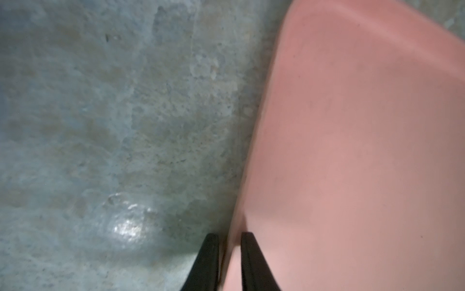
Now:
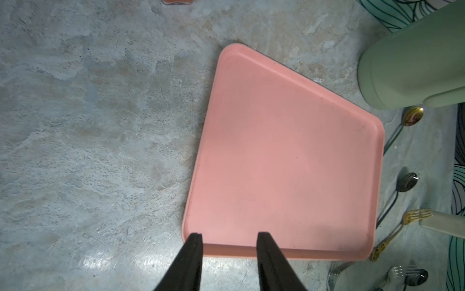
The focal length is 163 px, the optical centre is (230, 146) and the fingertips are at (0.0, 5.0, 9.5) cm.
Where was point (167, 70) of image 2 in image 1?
[184, 35]
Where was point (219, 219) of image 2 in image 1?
out of view
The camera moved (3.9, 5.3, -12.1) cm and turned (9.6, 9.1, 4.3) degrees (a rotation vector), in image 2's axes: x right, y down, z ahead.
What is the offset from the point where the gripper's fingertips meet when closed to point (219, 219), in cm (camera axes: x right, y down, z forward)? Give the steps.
In image 1: out of view, so can't triangulate
Depth ~ 21.6 cm
Right of the camera ~ -1.4 cm
Down from the camera ~ 9.0 cm
Offset = (right, down, depth) - fingertips = (-1.4, 9.0, 21.6) - (0.0, 5.0, 9.5) = (-1.4, 4.0, 12.1) cm
Would the fingertips close on that exact spot? no
